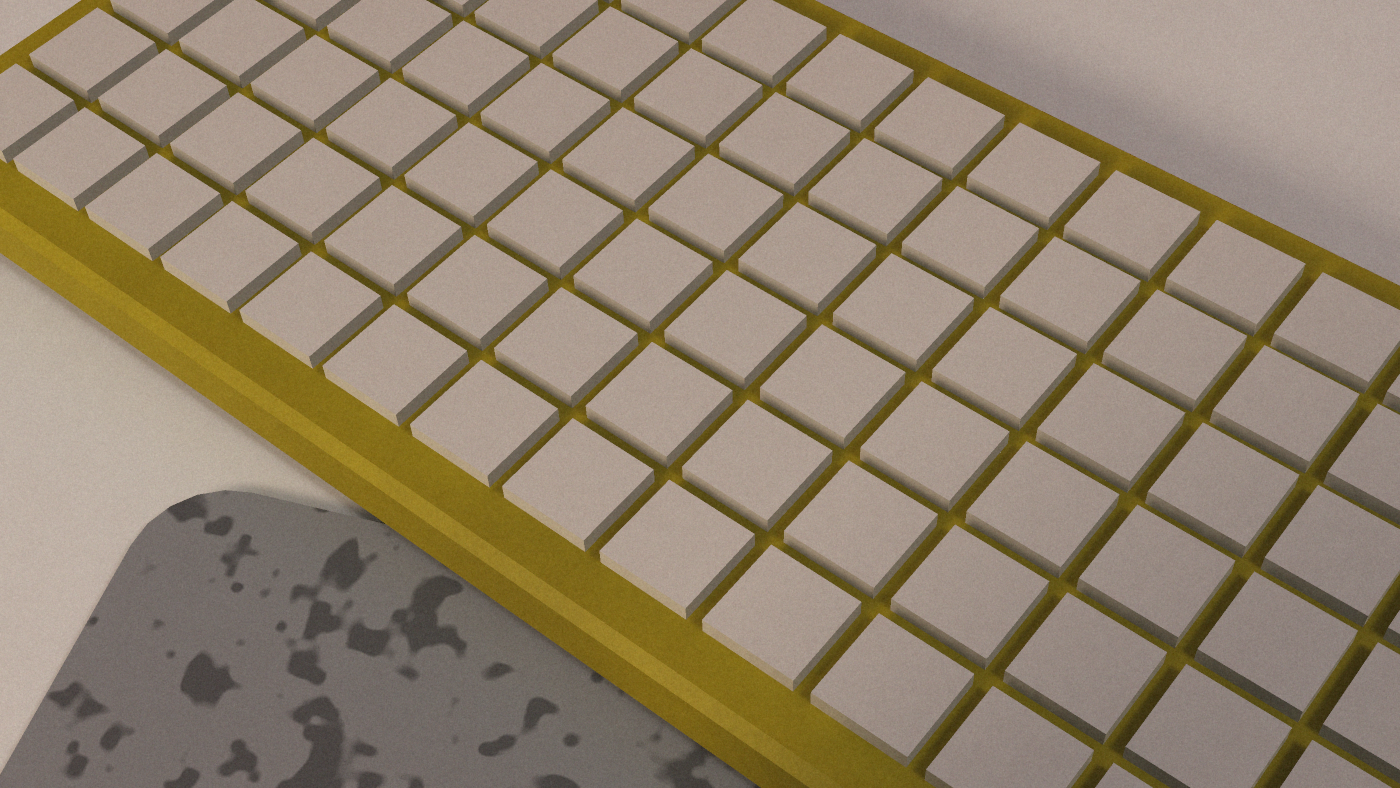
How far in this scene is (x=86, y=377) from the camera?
1.078 ft

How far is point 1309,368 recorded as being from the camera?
0.298 metres

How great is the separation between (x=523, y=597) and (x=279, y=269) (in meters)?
0.075

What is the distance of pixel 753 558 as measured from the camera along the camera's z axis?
28.3 centimetres

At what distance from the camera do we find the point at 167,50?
35.1cm

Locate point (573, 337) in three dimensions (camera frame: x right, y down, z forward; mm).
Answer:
(-20, -9, 306)

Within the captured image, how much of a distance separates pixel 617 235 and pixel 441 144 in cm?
3.6

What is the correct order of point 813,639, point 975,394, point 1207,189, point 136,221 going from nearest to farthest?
point 813,639, point 975,394, point 136,221, point 1207,189

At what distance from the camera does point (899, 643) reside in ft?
0.884

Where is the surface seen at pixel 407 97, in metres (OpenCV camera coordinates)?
(-0.051, -0.052, 0.341)

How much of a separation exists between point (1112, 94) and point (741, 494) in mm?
127

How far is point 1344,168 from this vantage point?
0.350 meters

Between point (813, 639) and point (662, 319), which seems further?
point (662, 319)

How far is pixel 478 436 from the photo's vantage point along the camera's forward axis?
0.965 feet

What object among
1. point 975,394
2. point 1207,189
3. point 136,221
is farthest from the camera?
point 1207,189

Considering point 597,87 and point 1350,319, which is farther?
point 597,87

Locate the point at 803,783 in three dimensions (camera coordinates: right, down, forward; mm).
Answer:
(14, 53, 262)

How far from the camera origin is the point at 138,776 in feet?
0.916

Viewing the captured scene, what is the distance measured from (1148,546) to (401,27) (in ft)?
0.543

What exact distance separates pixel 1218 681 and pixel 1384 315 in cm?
7.2

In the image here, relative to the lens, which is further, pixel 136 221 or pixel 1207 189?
pixel 1207 189

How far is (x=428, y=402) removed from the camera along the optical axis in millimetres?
302
